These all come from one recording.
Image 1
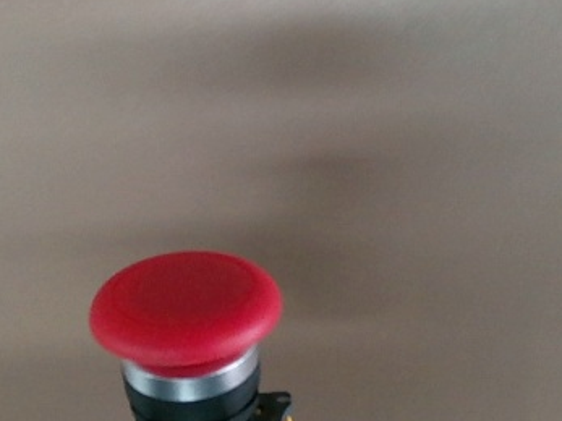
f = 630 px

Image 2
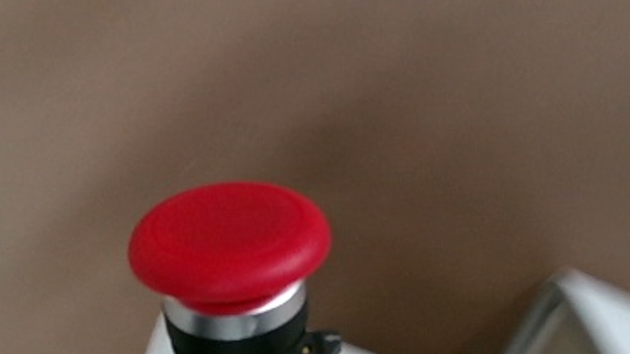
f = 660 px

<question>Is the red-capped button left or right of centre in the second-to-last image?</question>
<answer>left</answer>
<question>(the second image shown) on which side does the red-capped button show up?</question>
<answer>left</answer>
